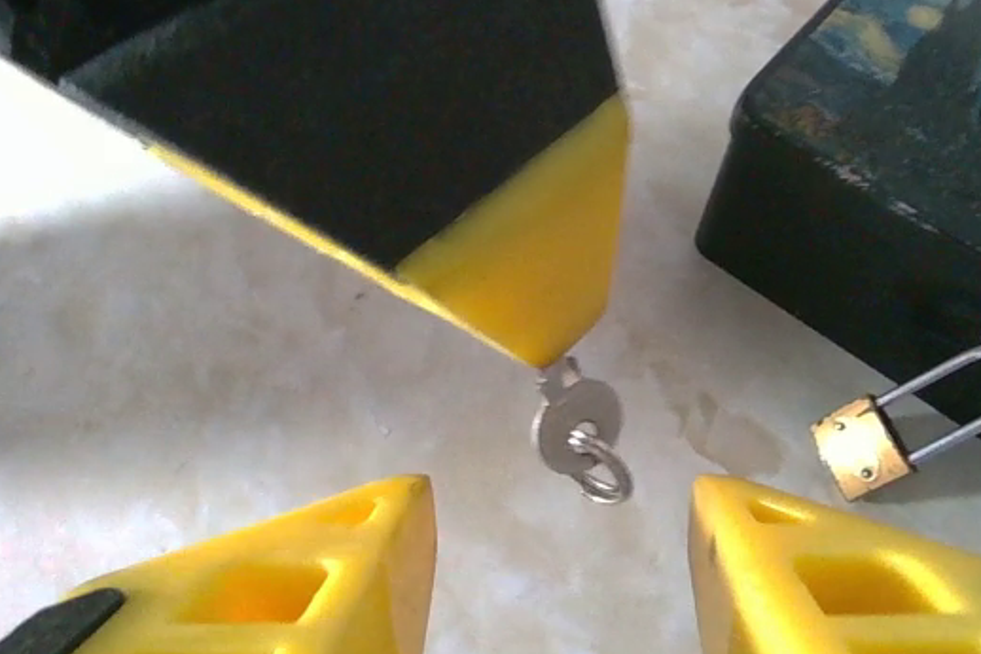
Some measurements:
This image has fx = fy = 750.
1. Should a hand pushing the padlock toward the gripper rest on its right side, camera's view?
yes
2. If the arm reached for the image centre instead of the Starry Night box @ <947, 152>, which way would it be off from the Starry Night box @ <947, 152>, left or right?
left
